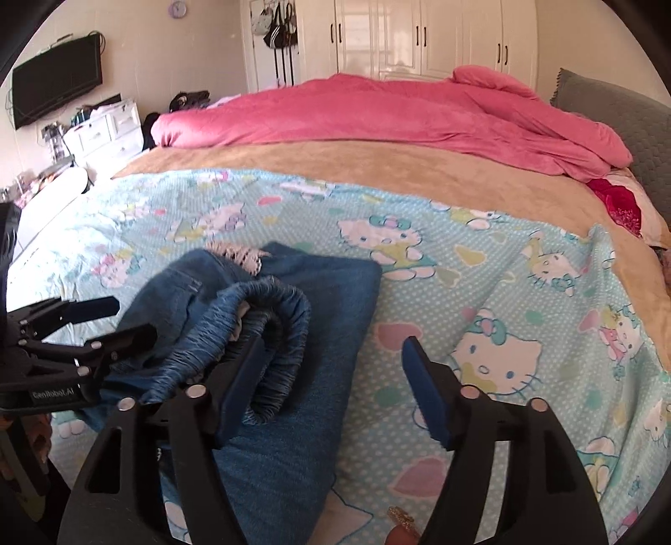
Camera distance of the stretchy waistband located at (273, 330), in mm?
151 mm
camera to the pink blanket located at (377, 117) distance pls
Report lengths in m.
0.56 m
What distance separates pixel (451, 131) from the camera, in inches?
22 in
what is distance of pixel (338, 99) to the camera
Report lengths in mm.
583 mm
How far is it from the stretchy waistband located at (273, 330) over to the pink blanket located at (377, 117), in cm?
62 cm
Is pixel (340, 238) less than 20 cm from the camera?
no
